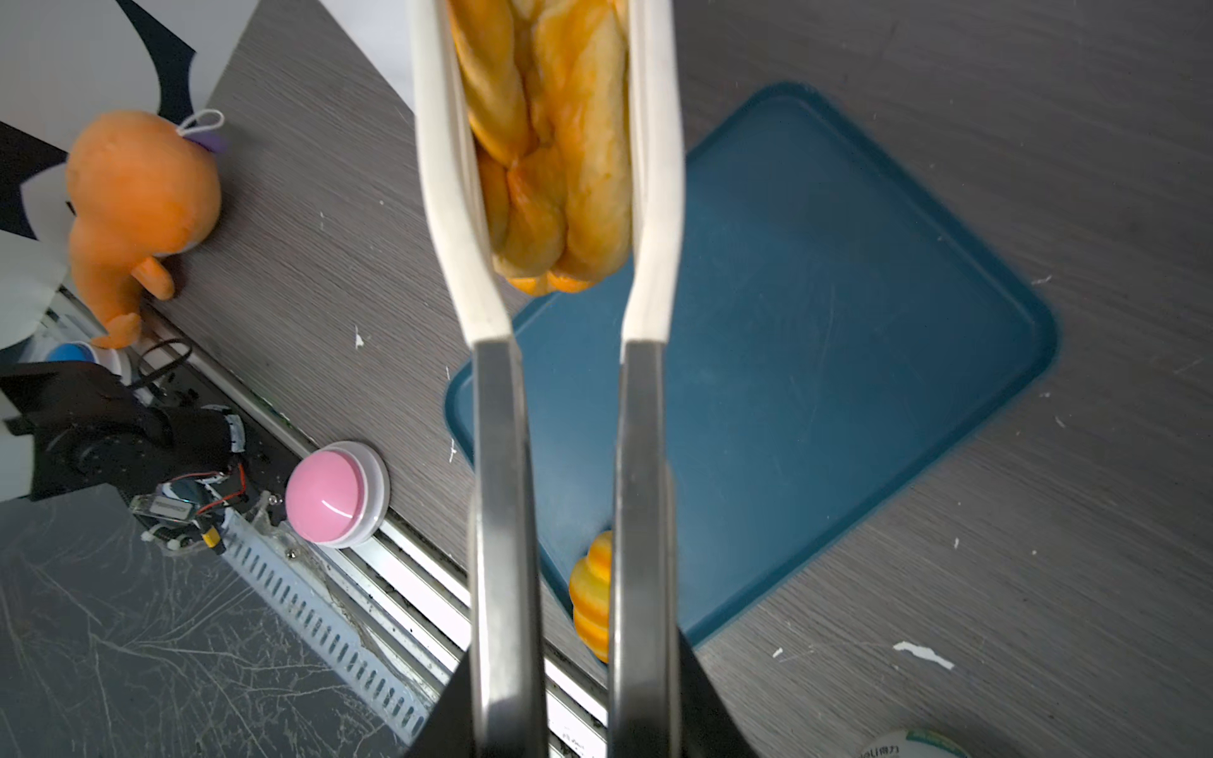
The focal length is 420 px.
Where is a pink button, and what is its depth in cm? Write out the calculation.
Pixel: (326, 487)
Edge pixels: (285, 495), (363, 495)
Apparent span = 363 - 285 = 78 px
True span ≈ 6.8 cm
Distance from the camera = focal length · true span / apparent span = 420 · 6.8 / 78 = 36.6 cm
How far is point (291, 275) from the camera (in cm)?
42.6
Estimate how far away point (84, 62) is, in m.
0.435
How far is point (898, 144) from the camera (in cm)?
31.1
